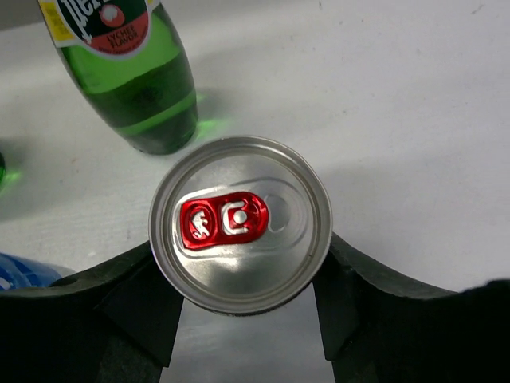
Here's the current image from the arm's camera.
Which object lies further away from the lens, the green bottle near <119, 47> or the silver can near <241, 221>? -> The green bottle
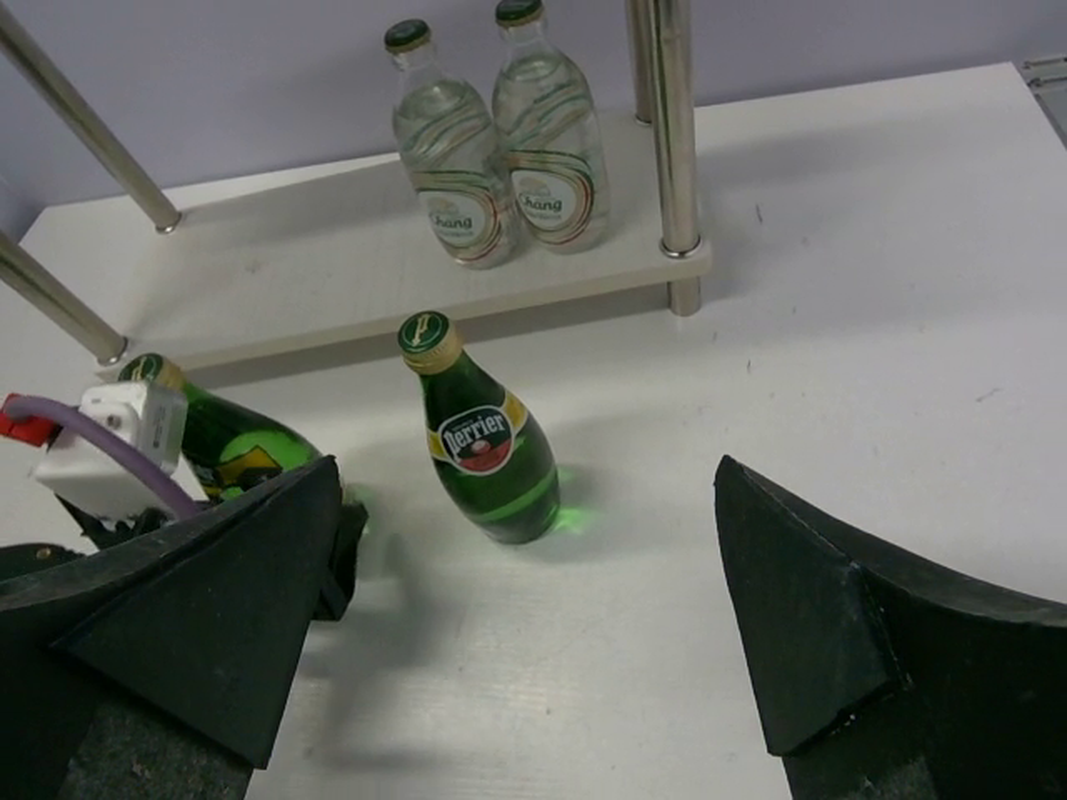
Which object lies further away from the lens, the gold-printed cap near <430, 345> or the green bottle near <235, 449>? -> The green bottle
